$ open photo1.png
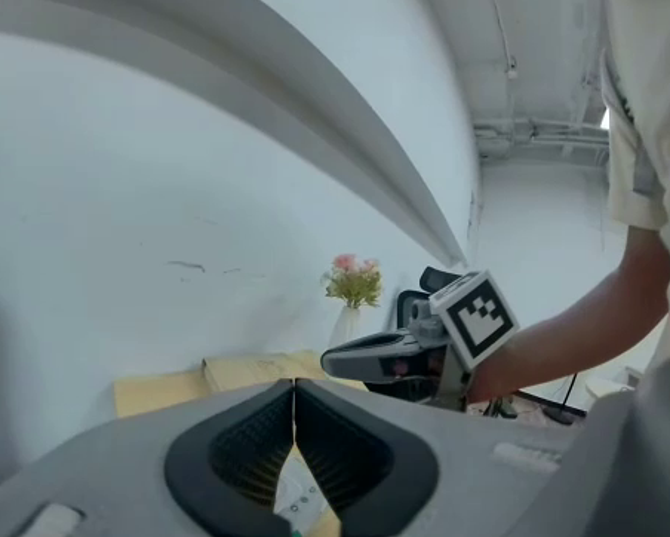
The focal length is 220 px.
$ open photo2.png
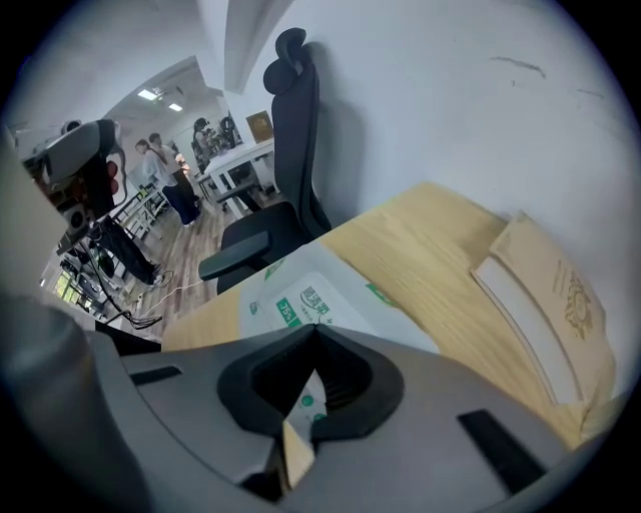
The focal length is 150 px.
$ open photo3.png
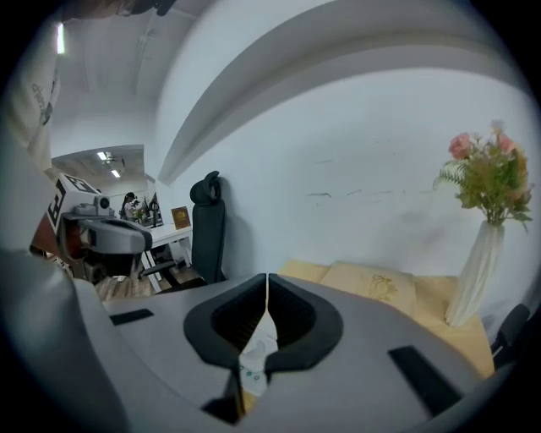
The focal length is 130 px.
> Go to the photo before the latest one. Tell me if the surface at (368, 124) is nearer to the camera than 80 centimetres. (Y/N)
Y
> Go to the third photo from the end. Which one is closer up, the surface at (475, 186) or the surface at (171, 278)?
surface at (171, 278)
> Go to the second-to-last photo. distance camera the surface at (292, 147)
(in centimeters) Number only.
43.9
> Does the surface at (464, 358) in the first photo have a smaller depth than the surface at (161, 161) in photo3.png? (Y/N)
Y
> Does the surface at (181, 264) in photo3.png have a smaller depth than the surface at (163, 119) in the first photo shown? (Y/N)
N
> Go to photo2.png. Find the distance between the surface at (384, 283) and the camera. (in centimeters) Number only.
16.9
